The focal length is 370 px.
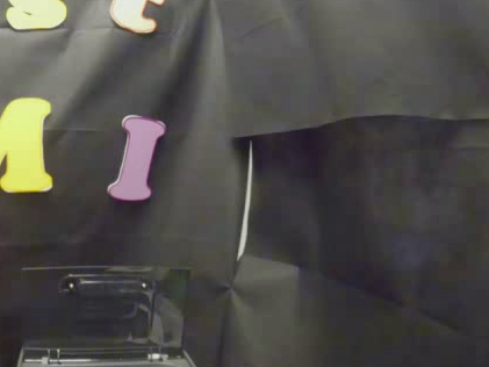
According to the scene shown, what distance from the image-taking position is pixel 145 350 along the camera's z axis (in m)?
0.708

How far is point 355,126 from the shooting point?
86.5 cm

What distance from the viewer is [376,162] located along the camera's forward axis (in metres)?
0.817

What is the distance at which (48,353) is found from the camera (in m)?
0.619

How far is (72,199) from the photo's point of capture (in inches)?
39.44

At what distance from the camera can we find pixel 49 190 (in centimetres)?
96.2

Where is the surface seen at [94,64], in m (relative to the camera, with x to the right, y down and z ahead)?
(-0.413, -0.428, 1.026)

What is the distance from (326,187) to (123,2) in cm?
89.1

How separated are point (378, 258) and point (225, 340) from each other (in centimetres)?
64.1

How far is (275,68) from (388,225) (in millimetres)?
523

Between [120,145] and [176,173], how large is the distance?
0.660 ft

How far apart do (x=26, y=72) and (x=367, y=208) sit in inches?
39.57

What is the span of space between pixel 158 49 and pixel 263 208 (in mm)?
663

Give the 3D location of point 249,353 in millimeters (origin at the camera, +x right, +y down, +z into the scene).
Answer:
(59, 581, 1056)

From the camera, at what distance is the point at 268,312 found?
1044 mm

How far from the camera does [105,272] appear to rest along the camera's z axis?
67.1cm

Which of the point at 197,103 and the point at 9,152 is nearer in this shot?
the point at 9,152

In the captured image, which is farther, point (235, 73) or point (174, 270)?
point (235, 73)

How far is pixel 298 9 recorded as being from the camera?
34.35 inches

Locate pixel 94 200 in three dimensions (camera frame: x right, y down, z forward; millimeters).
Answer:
(-439, 54, 1038)
